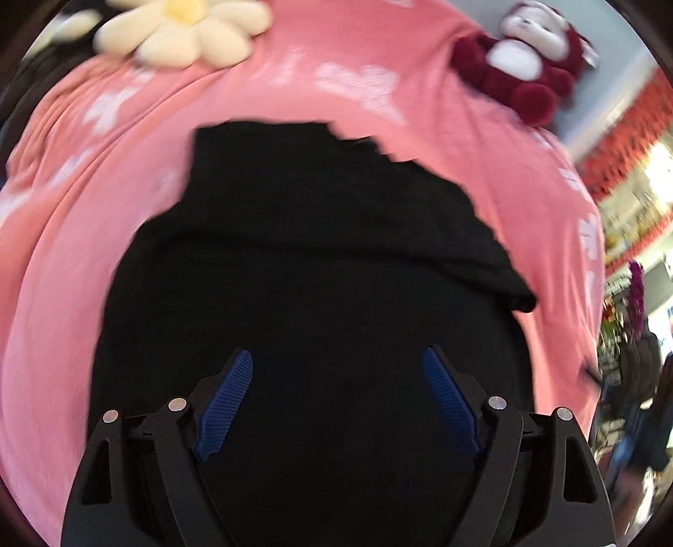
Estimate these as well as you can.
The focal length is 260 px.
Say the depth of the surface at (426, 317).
20.1 cm.
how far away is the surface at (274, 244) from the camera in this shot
17.7 cm.
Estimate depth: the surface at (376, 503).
11.6 cm.
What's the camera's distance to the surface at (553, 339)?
35.9 cm.
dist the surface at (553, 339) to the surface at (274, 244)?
50.8 cm.
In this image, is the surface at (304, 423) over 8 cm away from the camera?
Yes.
